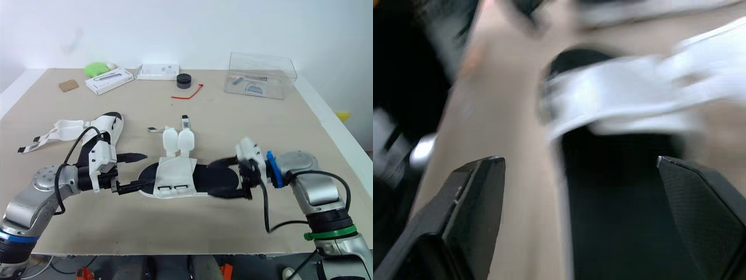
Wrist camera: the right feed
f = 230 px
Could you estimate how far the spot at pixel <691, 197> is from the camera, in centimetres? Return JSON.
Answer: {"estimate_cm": 7.7}
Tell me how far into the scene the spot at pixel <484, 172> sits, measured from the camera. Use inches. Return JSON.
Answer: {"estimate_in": 2.9}
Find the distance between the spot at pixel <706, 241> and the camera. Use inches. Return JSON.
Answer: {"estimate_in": 2.7}
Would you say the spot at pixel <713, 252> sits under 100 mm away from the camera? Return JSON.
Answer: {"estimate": true}
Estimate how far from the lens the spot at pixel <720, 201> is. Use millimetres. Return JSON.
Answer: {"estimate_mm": 63}
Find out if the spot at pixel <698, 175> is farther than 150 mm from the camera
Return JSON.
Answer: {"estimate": false}
